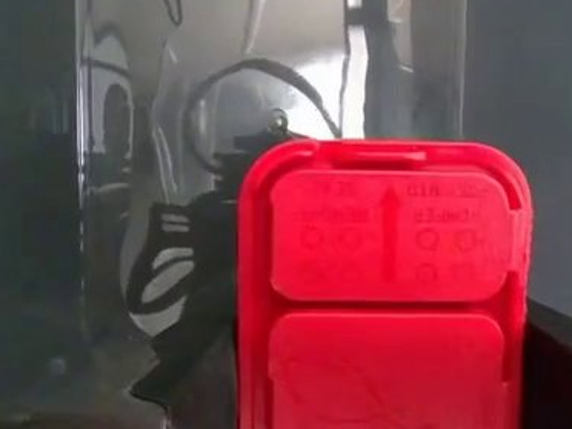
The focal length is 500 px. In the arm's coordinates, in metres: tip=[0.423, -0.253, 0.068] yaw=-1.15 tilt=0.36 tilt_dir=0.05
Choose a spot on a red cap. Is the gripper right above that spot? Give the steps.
Red cap: at (382, 323)
Where the gripper would land: (368, 304)
Gap right in the image ≈ -0.006 m (measured in the arm's xy plane; from this camera angle, the point appears right of the landing spot)
Gap up in the image ≈ 0.005 m (measured in the arm's xy plane; from this camera angle, the point appears below the landing spot)
Image right, in the arm's axes = (cos(yaw), sin(yaw)) = (cos(-1.15), sin(-1.15)) = (0.408, -0.913)
Image up, in the arm's axes = (-sin(yaw), cos(yaw)) = (0.913, 0.408)
Move = gap right · image right + gap up · image up = -0.006 · (0.408, -0.913) + 0.005 · (0.913, 0.408) = (0.002, 0.008) m
Target = tip + move = (0.423, -0.253) + (0.002, 0.008) = (0.425, -0.245) m
Length of the move = √(0.002² + 0.008²) = 0.008 m
Lined up (within 0.02 m)? 0.008 < 0.02, so yes
